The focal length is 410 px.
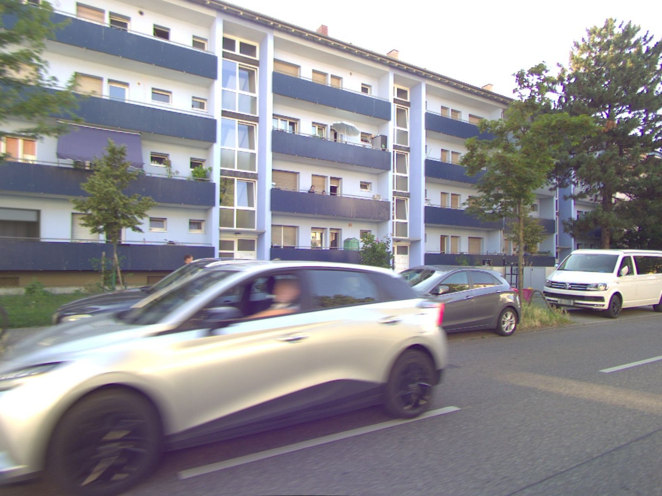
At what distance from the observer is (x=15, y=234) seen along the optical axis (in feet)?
49.4

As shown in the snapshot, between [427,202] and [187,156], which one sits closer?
[187,156]

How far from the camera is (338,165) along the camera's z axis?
22580mm

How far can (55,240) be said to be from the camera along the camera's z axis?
15.5 m

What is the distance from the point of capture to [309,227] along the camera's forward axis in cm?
2196

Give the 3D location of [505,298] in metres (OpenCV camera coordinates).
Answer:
(3.85, 1.07, 9.26)

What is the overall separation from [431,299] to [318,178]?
18.8m

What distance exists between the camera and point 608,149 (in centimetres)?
2129

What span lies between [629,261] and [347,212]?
1224cm

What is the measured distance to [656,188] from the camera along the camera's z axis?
846 inches

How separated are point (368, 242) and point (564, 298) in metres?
9.23

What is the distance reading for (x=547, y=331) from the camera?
961cm

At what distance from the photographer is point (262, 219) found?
1930cm

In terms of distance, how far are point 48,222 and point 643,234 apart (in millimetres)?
38311

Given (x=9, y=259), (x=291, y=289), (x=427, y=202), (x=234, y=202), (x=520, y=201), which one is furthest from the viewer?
(x=427, y=202)

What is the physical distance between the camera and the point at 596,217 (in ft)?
69.5

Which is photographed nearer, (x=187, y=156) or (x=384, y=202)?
(x=187, y=156)

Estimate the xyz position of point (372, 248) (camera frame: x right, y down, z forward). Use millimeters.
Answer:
(1783, 31, 17908)

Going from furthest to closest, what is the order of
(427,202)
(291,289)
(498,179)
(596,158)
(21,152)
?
1. (427,202)
2. (596,158)
3. (21,152)
4. (498,179)
5. (291,289)

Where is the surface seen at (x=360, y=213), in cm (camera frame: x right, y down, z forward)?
(160, -179, 2235)

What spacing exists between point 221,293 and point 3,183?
14.0 meters

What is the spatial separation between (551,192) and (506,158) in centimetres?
2652

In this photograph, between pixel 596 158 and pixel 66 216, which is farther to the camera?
pixel 596 158
